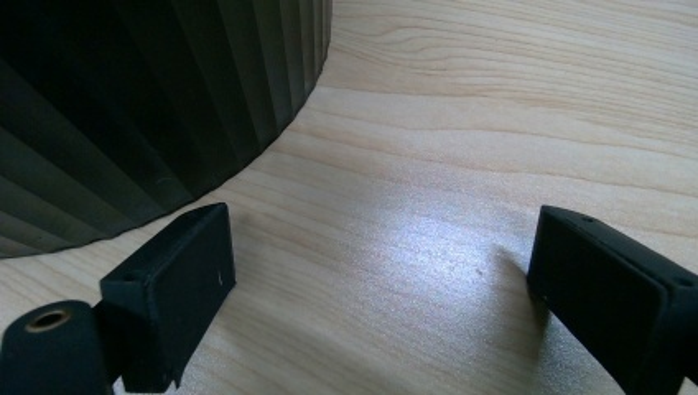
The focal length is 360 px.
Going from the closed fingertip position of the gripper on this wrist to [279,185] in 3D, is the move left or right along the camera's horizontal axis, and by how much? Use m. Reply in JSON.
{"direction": "left", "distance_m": 0.031}

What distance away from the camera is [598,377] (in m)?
0.088

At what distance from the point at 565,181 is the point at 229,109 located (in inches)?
4.11

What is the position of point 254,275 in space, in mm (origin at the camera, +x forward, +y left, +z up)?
(100, 26, -22)

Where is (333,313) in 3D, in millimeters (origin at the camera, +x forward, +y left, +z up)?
(95, 4, -31)

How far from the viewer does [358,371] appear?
0.089 meters

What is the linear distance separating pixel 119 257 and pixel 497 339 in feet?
0.350

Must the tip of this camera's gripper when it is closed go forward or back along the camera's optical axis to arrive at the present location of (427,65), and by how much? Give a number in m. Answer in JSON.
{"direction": "forward", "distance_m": 0.027}

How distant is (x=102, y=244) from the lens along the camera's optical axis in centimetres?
10.4

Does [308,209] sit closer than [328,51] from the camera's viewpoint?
Yes

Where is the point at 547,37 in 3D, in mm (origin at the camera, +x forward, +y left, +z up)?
(148, -83, 67)

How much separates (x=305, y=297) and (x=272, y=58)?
0.065 m

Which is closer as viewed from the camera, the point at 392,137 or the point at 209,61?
the point at 209,61

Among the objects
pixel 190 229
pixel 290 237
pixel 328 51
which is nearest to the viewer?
pixel 190 229

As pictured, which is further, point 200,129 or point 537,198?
point 537,198

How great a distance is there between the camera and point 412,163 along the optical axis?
11.8 centimetres

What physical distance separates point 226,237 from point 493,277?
72mm

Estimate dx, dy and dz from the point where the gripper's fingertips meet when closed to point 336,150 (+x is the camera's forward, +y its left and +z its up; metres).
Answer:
(0.008, 0.013, 0.022)

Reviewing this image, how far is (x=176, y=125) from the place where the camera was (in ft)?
0.267

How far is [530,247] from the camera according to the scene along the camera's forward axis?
0.341 feet

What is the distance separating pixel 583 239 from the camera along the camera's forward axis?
69mm

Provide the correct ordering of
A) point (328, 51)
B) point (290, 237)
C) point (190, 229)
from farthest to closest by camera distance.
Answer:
1. point (328, 51)
2. point (290, 237)
3. point (190, 229)

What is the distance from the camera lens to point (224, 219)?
0.273ft

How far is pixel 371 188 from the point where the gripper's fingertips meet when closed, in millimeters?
10

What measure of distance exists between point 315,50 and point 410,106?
0.127 feet

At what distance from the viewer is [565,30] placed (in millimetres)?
150
